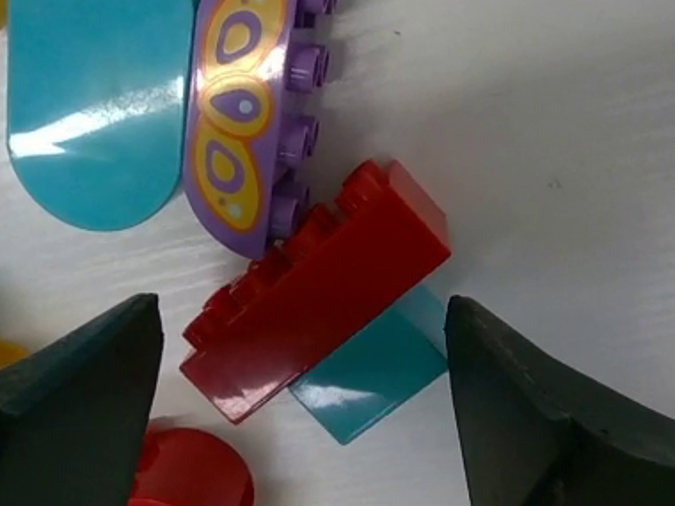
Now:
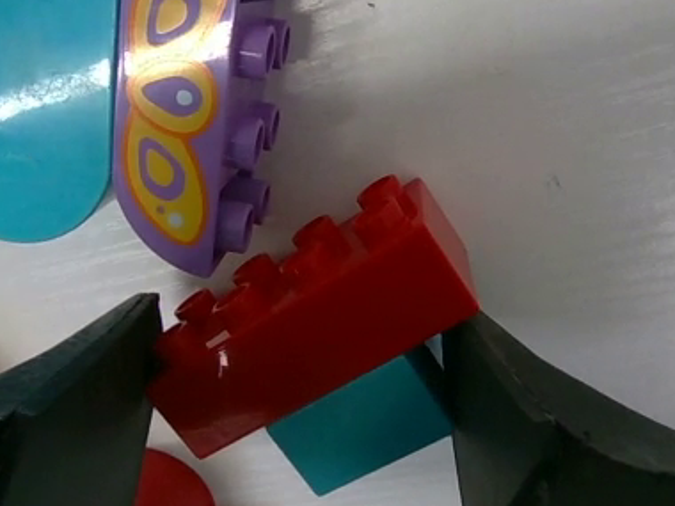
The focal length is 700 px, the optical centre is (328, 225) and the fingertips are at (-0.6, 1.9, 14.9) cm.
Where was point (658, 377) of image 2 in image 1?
[652, 359]
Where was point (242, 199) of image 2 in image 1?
[289, 195]
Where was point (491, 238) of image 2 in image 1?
[499, 233]
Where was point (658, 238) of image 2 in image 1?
[645, 234]
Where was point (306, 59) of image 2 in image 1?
[341, 79]
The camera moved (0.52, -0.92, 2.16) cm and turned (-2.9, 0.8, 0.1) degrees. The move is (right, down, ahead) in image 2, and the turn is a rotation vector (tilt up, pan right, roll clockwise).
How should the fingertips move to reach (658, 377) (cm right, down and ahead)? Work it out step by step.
In image 1: (652, 359)
Lens distortion: small
Corrected for the turn = (652, 359) rotated by (2.9, -0.8, -0.1) degrees = (638, 321)
Shift in y = 321 - 377 = -56 px
Pixels from centre = 321 - 225 = 96 px
Depth = (focal length * move down - pixels from centre * move ahead) / shift = (700 * (-0.92) - 96 * 2.16) / (-56) = (-644 - 207.36) / (-56) = -851.36 / (-56) = 15.2 cm
Right of the camera = (x - centre x) * depth / focal length = (658 - 328) * 15.2 / 700 = 7.2 cm
Down from the camera = (y - centre y) * depth / focal length = (377 - 225) * 15.2 / 700 = 3.3 cm
From the fingertips = (right, down, depth) - fingertips = (7.2, 3.3, 15.2) - (-0.6, 1.9, 14.9) = (7.8, 1.4, 0.3) cm
Between the fingers? no
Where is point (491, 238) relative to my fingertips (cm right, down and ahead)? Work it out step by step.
In image 1: (499, 233)
Lens distortion: small
Corrected for the turn = (499, 233) rotated by (2.9, -0.8, -0.1) degrees = (489, 197)
Shift in y = 197 - 238 = -41 px
Pixels from centre = 197 - 225 = -28 px
Depth = (focal length * move down - pixels from centre * move ahead) / shift = (700 * (-0.92) - (-28) * 2.16) / (-41) = (-644 - (-60.48)) / (-41) = -583.52 / (-41) = 14.2 cm
Right of the camera = (x - centre x) * depth / focal length = (491 - 328) * 14.2 / 700 = 3.3 cm
Down from the camera = (y - centre y) * depth / focal length = (238 - 225) * 14.2 / 700 = 0.3 cm
From the fingertips = (right, down, depth) - fingertips = (3.3, 0.3, 14.2) - (-0.6, 1.9, 14.9) = (3.9, -1.6, -0.7) cm
Between the fingers? maybe
